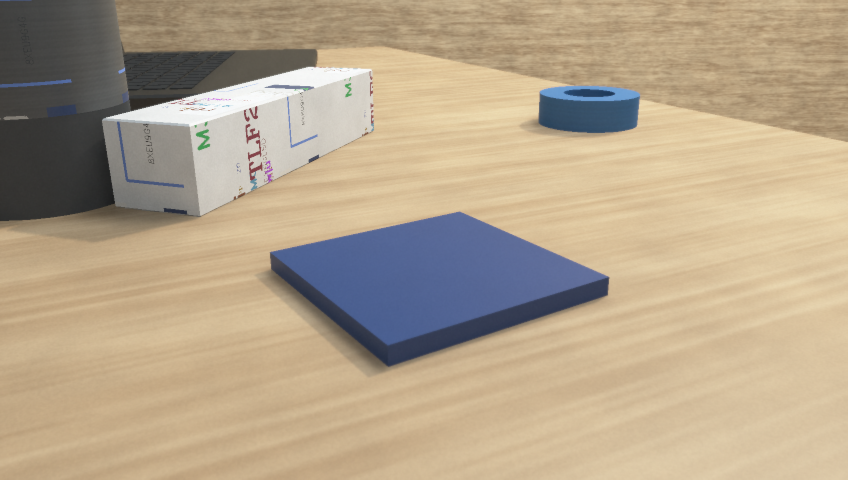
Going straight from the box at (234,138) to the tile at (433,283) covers 13.7 cm.
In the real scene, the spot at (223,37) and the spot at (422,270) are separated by 249.5 cm, point to point.
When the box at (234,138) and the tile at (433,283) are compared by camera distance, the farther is the box.
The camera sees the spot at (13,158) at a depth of 28.3 cm.
